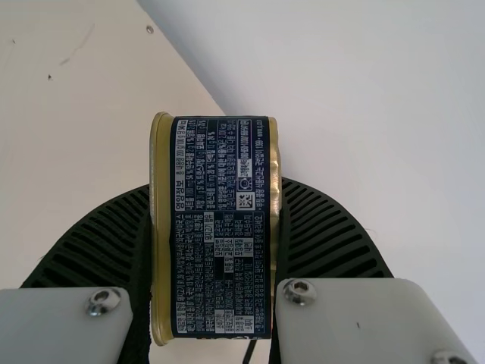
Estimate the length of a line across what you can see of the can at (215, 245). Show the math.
Real size ~ 7.9 cm
Endpoints: (215, 116), (215, 337)
Size in the image = 337 - 116 = 221 px
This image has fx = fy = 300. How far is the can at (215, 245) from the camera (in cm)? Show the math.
Distance = focal length * real size / size in the image = 300 * 7.9 / 221 = 10.7 cm
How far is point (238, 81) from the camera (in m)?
0.643
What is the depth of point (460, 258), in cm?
76.3
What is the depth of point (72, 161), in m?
0.434
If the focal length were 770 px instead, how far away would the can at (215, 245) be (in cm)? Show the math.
Distance = focal length * real size / size in the image = 770 * 7.9 / 221 = 27.5 cm
